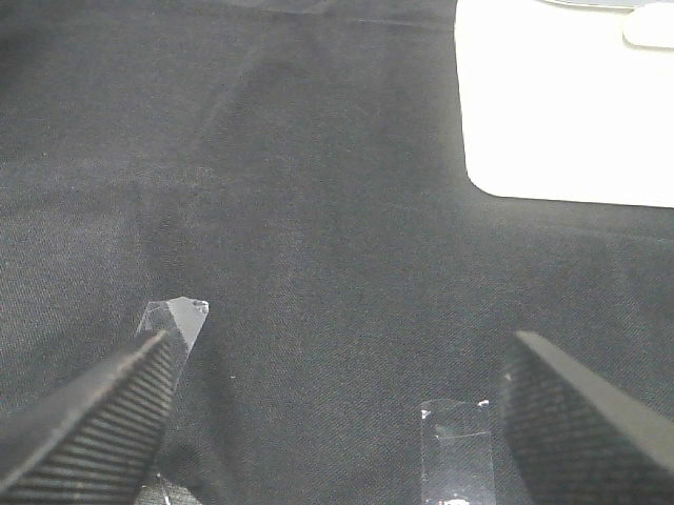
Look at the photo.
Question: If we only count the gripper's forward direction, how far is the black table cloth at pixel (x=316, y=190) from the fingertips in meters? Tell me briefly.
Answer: Roughly 0.379 m ahead of the tips.

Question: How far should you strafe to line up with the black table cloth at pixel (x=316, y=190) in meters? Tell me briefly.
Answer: Should be 0.012 m to the left.

